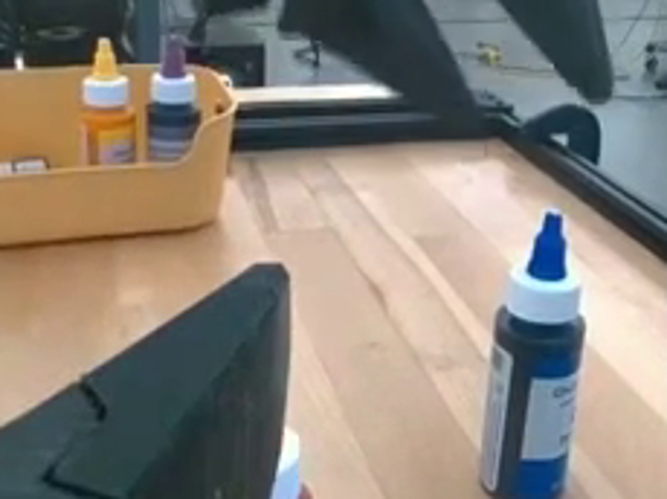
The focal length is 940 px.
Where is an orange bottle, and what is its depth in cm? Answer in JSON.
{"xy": [111, 143], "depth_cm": 58.6}
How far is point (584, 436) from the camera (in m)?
0.416
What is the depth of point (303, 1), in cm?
32.0
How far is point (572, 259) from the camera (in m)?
0.596
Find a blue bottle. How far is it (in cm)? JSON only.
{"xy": [537, 355], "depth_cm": 35.5}
